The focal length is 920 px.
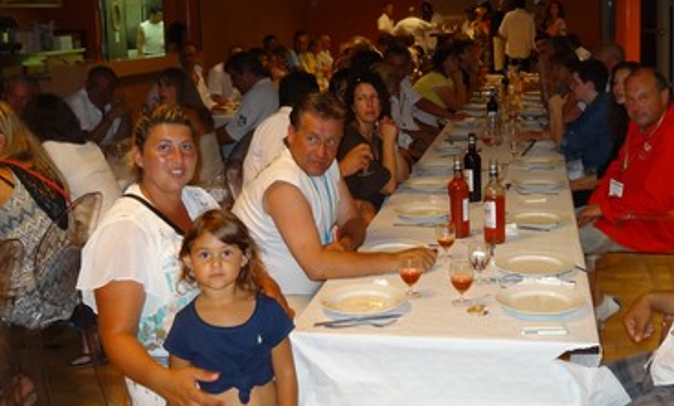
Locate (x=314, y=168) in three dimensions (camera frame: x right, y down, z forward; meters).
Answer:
(-0.07, -0.11, 3.00)

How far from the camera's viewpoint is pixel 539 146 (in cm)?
577

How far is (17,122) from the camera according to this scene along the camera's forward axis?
11.8ft

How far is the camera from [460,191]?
316cm

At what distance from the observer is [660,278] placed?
15.1 ft

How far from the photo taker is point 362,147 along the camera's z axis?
147 inches

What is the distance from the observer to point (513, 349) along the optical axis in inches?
86.7

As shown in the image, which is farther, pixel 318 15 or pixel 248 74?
pixel 318 15

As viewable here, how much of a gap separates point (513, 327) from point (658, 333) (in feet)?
7.99

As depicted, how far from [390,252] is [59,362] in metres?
2.17

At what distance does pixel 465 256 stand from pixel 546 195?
1.16 metres

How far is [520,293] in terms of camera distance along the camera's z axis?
8.16ft

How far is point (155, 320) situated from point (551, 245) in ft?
4.48

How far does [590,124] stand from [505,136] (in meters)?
0.85

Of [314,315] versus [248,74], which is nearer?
[314,315]

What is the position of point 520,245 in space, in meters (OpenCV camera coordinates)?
(0.63, 0.14, 3.14)

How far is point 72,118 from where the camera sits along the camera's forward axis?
422cm

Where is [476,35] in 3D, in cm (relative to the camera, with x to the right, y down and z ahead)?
(208, -249, 1365)

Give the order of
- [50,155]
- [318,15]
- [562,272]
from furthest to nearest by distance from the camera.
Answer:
[318,15], [50,155], [562,272]

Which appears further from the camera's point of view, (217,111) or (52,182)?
(217,111)

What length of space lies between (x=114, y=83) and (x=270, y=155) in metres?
2.90

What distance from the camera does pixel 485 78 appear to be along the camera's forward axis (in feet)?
39.2

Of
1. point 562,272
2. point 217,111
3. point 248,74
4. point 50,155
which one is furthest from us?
point 217,111
